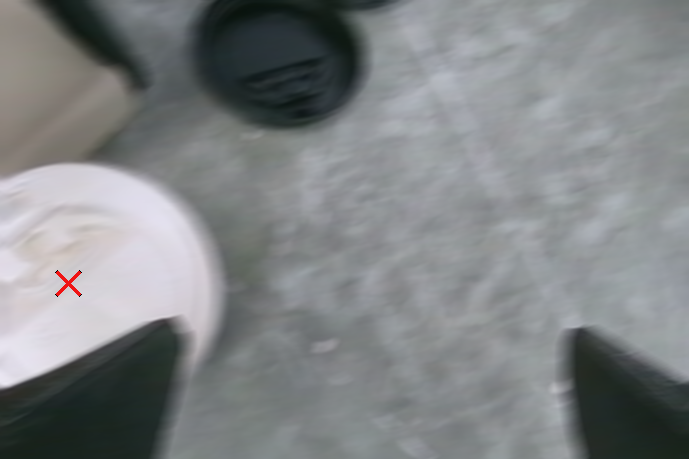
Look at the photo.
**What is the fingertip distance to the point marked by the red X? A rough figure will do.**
roughly 12 centimeters

